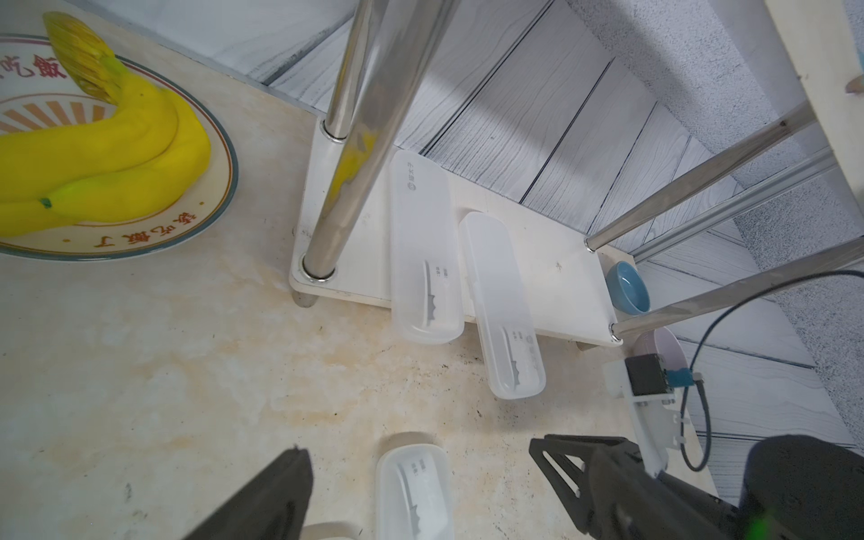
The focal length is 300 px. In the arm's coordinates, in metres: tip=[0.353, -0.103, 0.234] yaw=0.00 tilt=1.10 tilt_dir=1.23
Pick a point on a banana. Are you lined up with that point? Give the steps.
Banana: pixel (117, 154)
Where the gripper would land if lowered vertically: (301, 468)
Gap right in the picture ~ -0.174 m
Gap up in the picture ~ 0.177 m
Picture right, in the arm's axes = (cos(yaw), sin(yaw)) = (cos(0.00), sin(0.00)) = (1.000, 0.000)
Picture up, in the arm's axes = (-sin(yaw), cos(yaw)) = (0.000, 1.000)
Move = gap right * picture right + gap up * picture up = -0.174 * (1.000, 0.000) + 0.177 * (0.000, 1.000) = (-0.174, 0.177) m
New position = tip + move = (0.353, -0.103) + (-0.174, 0.177) = (0.179, 0.074) m
Length of the move = sqrt((-0.174)**2 + 0.177**2) = 0.248 m
Lined up (within 0.02 m)? 0.248 >= 0.02, so no
